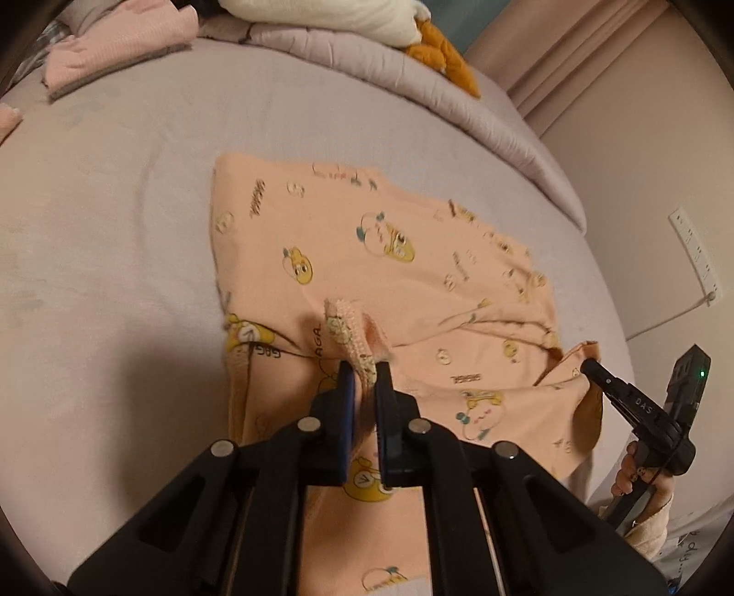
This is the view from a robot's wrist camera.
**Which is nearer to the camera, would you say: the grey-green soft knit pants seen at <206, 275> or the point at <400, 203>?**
This photo doesn't show any grey-green soft knit pants.

**Give a pixel on a small peach garment, and its distance along the optical axis in inches.**
<390, 256>, 8 inches

**What is the distance between the camera and the rolled lilac quilt seen at <413, 77>? No need to be exact.**
16 inches, roughly.

